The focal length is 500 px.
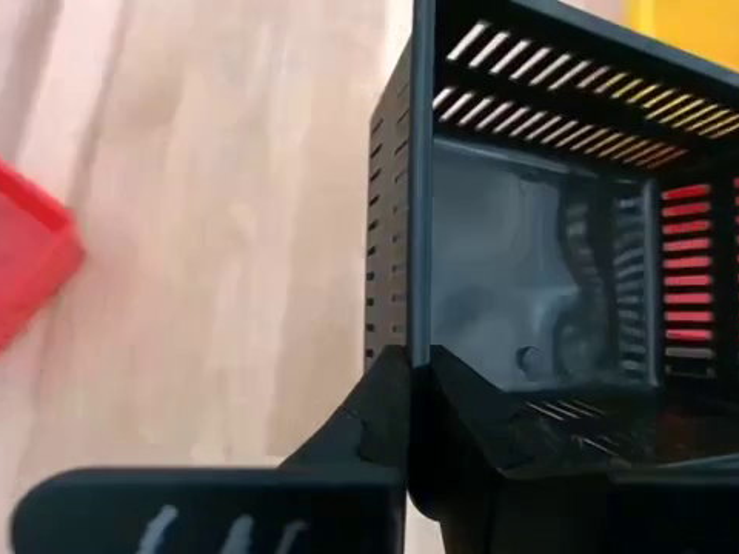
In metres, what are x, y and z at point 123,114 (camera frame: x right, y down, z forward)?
(-0.168, -0.111, 0.338)

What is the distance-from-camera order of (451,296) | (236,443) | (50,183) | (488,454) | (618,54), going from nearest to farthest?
(488,454), (618,54), (451,296), (236,443), (50,183)

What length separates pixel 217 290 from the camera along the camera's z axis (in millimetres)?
317

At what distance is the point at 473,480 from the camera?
6.7cm

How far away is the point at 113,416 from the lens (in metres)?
0.29

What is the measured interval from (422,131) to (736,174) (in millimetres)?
160

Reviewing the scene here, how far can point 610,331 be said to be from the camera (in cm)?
20.8

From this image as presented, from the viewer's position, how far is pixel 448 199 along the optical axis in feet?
0.61

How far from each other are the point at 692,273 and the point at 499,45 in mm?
133

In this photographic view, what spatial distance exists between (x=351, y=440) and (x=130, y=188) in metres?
0.32

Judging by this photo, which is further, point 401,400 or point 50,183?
point 50,183

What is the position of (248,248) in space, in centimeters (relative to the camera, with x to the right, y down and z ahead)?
(-7.9, -1.9, 32.7)

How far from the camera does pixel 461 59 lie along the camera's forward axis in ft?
0.50

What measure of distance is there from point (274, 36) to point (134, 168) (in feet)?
0.46

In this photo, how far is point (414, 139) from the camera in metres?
0.11

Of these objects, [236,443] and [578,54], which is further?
[236,443]

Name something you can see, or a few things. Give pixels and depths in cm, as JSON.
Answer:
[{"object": "basket", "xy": [530, 293], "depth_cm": 19.5}]

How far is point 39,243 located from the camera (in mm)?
309
